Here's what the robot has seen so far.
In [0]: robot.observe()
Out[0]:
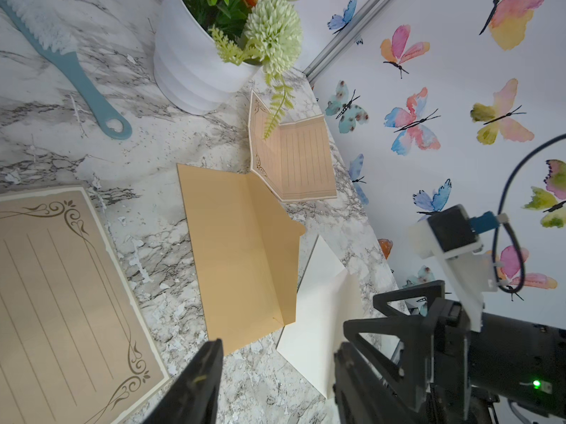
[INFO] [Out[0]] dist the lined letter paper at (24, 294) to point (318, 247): 0.386 m.
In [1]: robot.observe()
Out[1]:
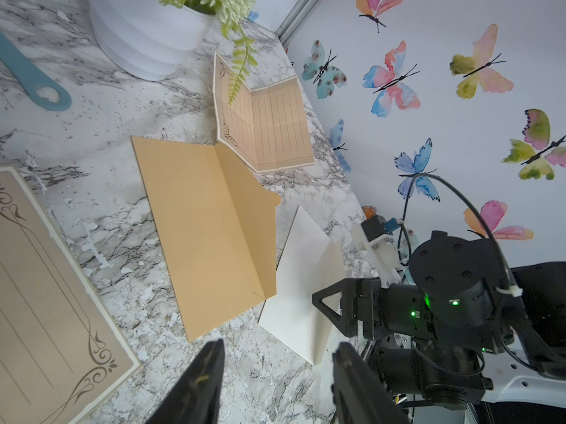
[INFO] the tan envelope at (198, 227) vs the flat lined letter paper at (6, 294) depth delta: 0.127 m.
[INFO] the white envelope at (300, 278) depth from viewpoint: 0.383 m.
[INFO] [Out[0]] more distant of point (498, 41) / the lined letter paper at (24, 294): Point (498, 41).
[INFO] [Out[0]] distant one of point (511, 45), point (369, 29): Point (369, 29).
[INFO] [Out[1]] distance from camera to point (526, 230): 0.529 m.
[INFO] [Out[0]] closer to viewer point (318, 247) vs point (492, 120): Point (318, 247).
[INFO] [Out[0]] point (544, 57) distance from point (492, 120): 0.120 m.
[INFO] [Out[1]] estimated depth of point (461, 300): 0.190 m.
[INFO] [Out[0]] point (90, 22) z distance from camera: 0.289 m.
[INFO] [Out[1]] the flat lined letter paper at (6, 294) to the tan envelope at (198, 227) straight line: 0.162 m.
